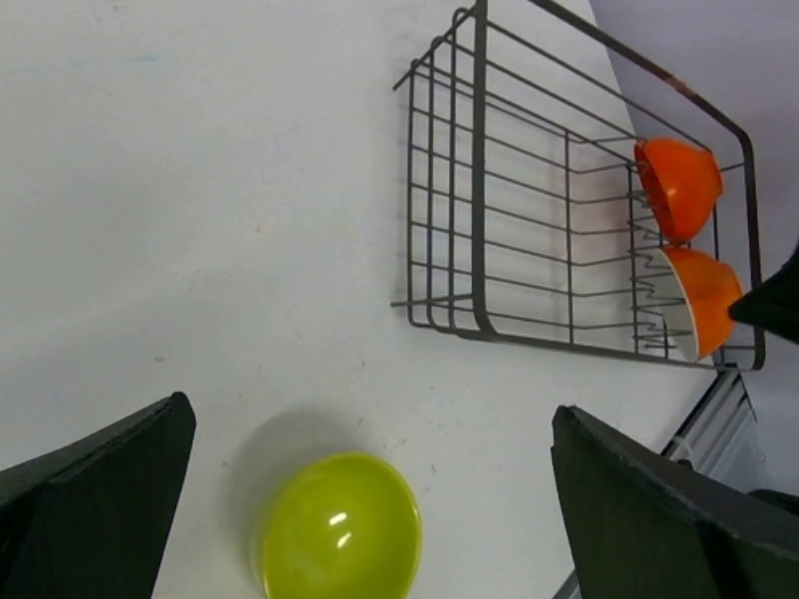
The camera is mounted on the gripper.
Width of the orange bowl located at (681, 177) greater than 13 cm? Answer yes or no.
no
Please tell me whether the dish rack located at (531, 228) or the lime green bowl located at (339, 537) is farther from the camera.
the dish rack
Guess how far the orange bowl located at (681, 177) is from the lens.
575 mm
